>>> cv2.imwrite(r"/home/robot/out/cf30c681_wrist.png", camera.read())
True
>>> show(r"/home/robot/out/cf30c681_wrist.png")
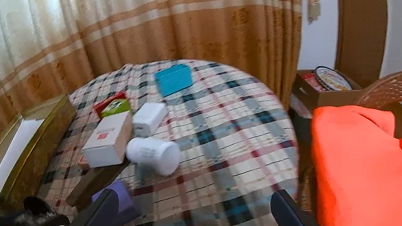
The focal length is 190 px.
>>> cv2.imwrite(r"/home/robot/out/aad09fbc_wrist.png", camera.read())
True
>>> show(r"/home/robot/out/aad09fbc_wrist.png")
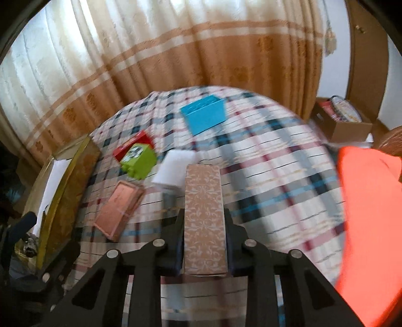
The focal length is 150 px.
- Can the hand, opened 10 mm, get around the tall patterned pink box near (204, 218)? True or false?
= false
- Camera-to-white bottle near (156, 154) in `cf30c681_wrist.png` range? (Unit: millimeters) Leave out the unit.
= 173
